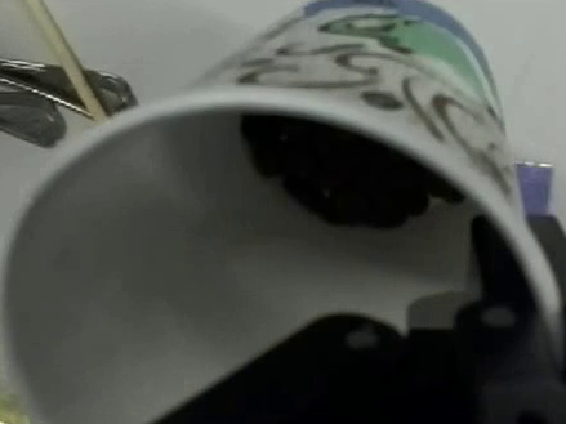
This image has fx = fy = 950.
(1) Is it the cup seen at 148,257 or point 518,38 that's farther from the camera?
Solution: Point 518,38
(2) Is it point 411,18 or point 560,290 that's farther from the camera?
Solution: Point 411,18
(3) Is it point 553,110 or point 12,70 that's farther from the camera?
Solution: Point 12,70
